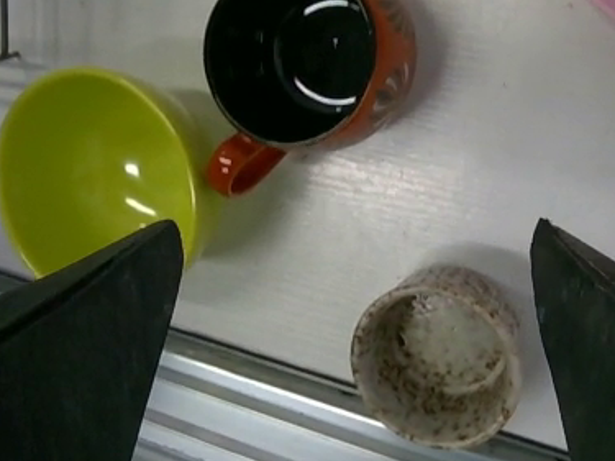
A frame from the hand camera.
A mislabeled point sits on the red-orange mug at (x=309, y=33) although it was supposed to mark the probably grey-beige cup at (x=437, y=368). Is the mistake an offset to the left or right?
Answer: left
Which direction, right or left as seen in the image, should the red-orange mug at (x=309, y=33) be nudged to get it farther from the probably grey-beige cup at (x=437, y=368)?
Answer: left
